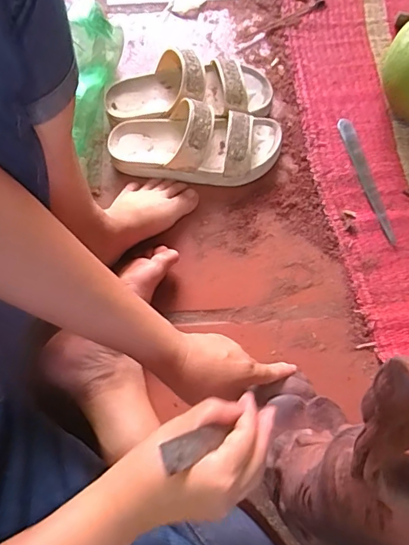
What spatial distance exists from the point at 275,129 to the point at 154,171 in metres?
0.172

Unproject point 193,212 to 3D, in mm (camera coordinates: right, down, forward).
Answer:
(-14, -79, 625)

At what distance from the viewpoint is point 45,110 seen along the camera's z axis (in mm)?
379

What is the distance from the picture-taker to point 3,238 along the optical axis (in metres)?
0.314

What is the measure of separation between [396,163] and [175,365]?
436 millimetres

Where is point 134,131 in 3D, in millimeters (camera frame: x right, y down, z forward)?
(-94, -191, 641)

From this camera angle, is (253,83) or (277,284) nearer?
(277,284)

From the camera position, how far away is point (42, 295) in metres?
0.351

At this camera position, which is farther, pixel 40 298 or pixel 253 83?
pixel 253 83

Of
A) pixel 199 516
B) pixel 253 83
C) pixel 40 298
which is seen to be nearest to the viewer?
pixel 199 516

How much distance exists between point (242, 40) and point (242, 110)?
0.554 feet

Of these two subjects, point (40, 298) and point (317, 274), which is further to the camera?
point (317, 274)

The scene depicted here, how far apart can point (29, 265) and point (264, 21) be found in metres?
0.606

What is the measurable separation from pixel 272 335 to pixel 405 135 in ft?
1.134

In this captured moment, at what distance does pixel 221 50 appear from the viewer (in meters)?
0.728

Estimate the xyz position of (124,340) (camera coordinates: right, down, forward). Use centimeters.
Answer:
(-6.5, 5.6, 38.5)

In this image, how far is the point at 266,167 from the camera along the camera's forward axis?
0.625 meters

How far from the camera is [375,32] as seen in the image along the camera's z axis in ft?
2.366

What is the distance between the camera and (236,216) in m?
0.622

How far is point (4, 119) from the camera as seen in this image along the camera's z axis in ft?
1.091

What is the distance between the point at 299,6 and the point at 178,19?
0.621 ft

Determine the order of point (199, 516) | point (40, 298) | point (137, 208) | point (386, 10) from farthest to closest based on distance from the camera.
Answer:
point (386, 10) → point (137, 208) → point (40, 298) → point (199, 516)

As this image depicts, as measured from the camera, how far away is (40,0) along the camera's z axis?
331 millimetres
